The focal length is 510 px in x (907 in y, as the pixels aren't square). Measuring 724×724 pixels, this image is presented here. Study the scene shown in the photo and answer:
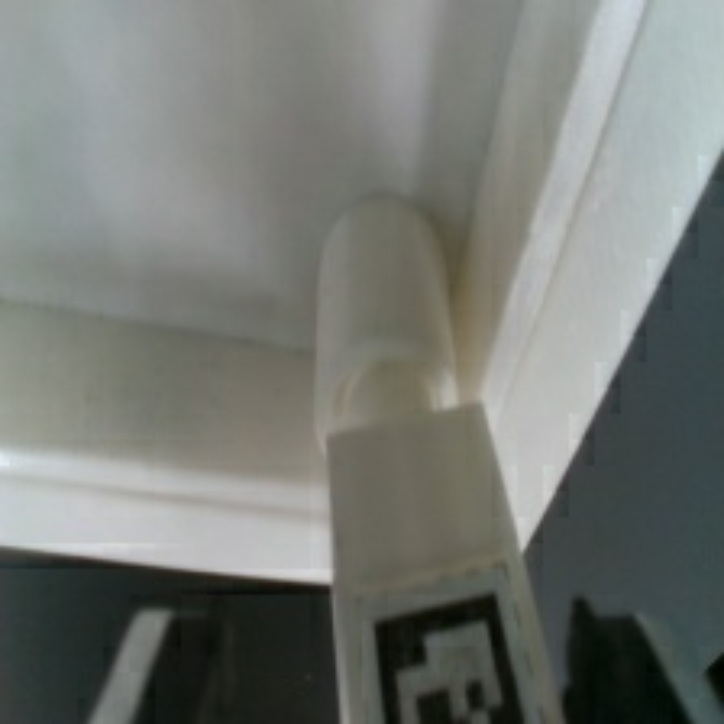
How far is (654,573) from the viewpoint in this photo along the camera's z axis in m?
0.218

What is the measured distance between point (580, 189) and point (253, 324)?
3.35 inches

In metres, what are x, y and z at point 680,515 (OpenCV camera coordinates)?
(0.120, 0.034, 0.196)

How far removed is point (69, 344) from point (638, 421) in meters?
0.169

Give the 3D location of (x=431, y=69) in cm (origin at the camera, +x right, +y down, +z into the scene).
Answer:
(1.3, -3.3, 10.6)

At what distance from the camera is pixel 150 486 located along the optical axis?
127 mm

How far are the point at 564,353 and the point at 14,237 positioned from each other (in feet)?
0.420

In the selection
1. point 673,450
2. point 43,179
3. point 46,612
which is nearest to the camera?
point 43,179

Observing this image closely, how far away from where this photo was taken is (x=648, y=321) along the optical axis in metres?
0.146

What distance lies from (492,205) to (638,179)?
0.099 ft

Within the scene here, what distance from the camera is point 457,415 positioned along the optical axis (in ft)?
0.320

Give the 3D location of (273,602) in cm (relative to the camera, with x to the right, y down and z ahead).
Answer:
(-4.1, 6.0, 22.1)

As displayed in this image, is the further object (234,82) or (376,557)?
(234,82)

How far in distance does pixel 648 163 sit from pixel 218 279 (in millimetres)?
96

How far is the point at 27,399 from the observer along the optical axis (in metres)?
0.124

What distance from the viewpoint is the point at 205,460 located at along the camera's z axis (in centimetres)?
12.6

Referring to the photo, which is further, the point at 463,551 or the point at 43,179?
the point at 43,179

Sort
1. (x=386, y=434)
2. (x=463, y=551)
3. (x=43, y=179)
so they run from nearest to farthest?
(x=463, y=551) → (x=386, y=434) → (x=43, y=179)

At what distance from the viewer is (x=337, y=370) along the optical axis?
0.353 ft

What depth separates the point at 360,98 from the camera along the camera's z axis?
10.8 centimetres

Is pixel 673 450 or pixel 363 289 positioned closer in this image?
pixel 363 289

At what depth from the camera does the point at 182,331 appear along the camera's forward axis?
0.454ft
